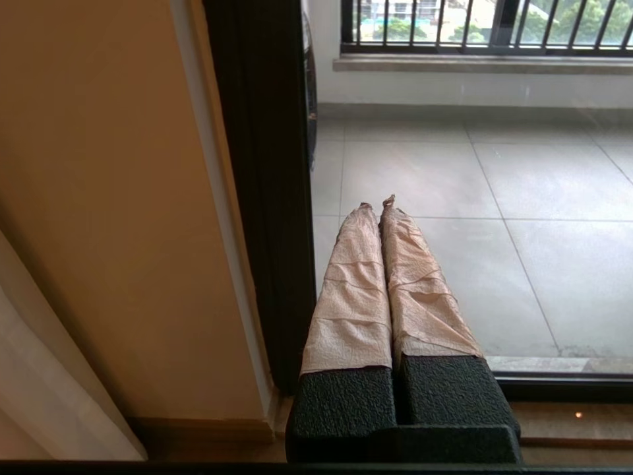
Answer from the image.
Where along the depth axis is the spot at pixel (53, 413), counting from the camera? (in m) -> 0.642 m
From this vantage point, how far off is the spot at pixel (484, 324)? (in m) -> 1.256 m
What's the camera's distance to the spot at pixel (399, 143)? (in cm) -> 199.2 cm
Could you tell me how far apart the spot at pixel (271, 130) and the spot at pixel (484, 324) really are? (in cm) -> 98.3 cm
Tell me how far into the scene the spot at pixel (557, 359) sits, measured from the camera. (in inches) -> 45.6 in
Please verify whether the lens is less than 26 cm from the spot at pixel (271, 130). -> no
